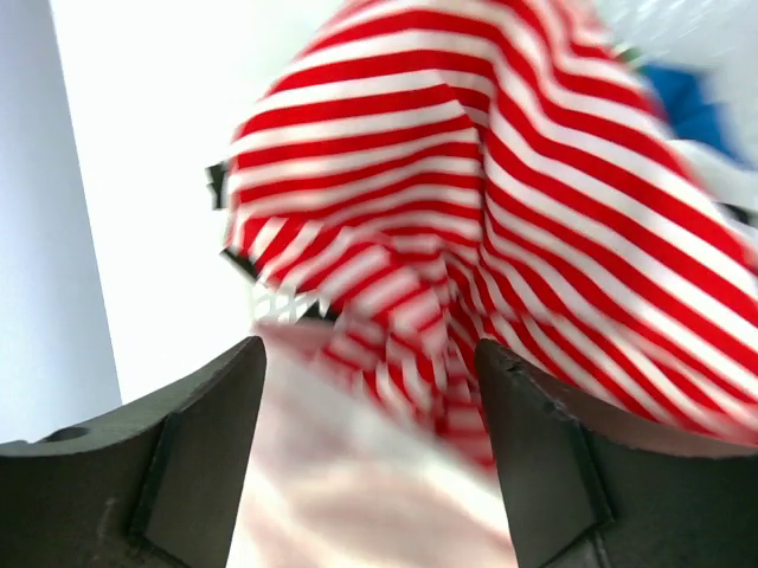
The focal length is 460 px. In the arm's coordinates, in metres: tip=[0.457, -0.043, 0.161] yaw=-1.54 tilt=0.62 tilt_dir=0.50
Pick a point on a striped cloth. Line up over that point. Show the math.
Striped cloth: at (456, 172)
Going straight down, the gripper lands at: (451, 246)
Offset right in the picture ≈ 0.019 m
Offset up in the picture ≈ 0.054 m
Picture right, in the arm's axes = (cos(yaw), sin(yaw)) = (cos(-1.54), sin(-1.54)) = (0.031, -1.000)
Picture up, in the arm's axes = (-sin(yaw), cos(yaw)) = (1.000, 0.031)
Move = offset right * picture right + offset up * picture up = 0.019 * (0.031, -1.000) + 0.054 * (1.000, 0.031) = (0.055, -0.017) m
New position = tip + move = (0.457, -0.043) + (0.055, -0.017) = (0.512, -0.060) m
Distance to move = sqrt(0.055^2 + (-0.017)^2) = 0.058 m
Lined up before the move (within 0.02 m)? 0.058 >= 0.02, so no
